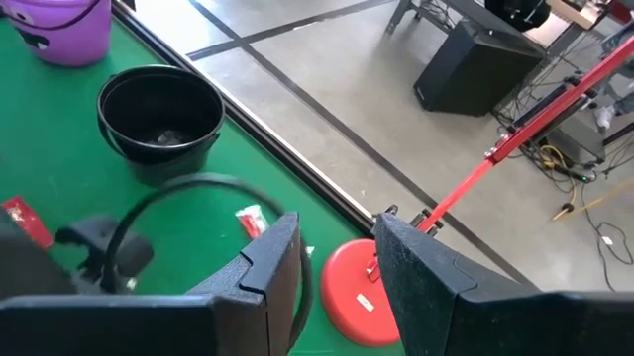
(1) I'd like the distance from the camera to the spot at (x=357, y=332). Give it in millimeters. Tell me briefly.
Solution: From the lens, the spot at (x=357, y=332) is about 410 millimeters away.
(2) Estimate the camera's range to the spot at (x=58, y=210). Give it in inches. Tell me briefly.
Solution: Looking through the camera, the spot at (x=58, y=210) is about 15.8 inches away.
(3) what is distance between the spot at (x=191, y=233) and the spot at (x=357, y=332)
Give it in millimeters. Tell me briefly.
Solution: Measured in 3D, the distance from the spot at (x=191, y=233) to the spot at (x=357, y=332) is 254 millimeters.
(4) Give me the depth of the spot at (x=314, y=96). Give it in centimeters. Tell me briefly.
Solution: The depth of the spot at (x=314, y=96) is 200.4 centimeters.
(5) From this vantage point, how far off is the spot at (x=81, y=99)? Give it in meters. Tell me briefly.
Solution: The spot at (x=81, y=99) is at a depth of 0.503 meters.
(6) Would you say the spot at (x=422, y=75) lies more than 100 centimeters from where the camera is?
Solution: yes
